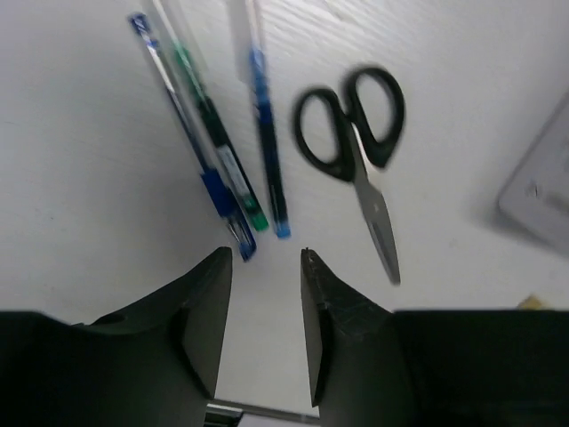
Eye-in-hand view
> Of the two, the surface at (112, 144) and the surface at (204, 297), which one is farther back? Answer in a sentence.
That's the surface at (112, 144).
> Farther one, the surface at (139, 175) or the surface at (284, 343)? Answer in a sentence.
The surface at (284, 343) is further away.
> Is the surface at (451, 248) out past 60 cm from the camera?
No.
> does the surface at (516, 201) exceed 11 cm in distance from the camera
Yes.
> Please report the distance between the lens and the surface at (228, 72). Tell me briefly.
Close to 18 cm.
